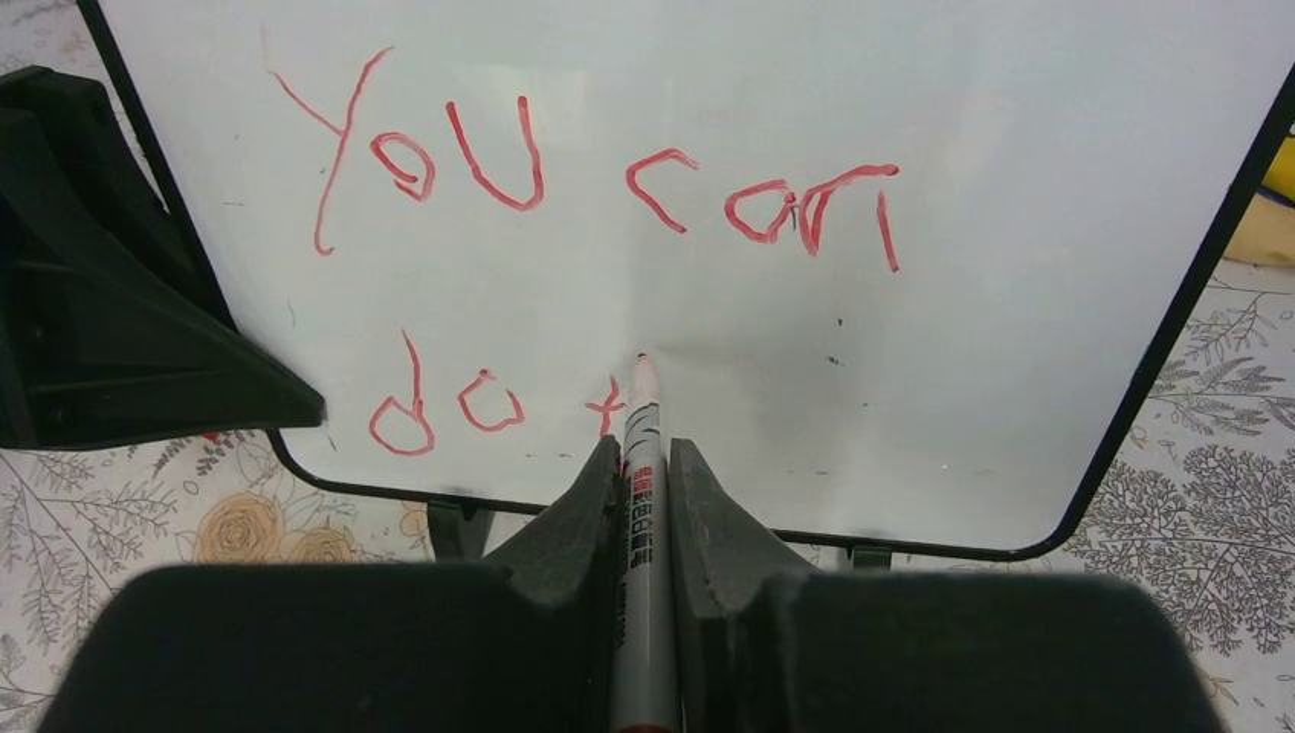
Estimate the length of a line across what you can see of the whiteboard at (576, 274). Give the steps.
Actual span ≈ 29.2 cm
Edges: (217, 274), (1182, 274)
Span in pixels = 1182 - 217 = 965 px
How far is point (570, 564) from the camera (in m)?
0.08
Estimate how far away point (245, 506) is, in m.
0.29
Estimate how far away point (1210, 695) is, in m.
0.03
